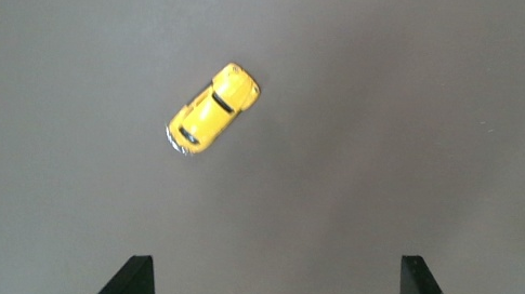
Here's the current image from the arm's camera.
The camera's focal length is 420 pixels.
Does the yellow beetle car at column 233, row 91 have a width larger than 7.6 cm?
Nope.
how long is the yellow beetle car at column 233, row 91 actually, not in the image
11.6 cm.
The yellow beetle car at column 233, row 91 is how far from the camera?
43.6 cm.
